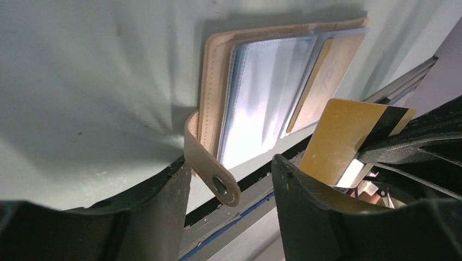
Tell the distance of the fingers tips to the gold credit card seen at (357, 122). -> The distance separating the gold credit card seen at (357, 122) from the fingertips is 8.5 centimeters.
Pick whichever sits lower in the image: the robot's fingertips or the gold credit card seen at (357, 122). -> In the image, the robot's fingertips appear lower than the gold credit card seen at (357, 122).
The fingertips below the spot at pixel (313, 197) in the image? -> No.
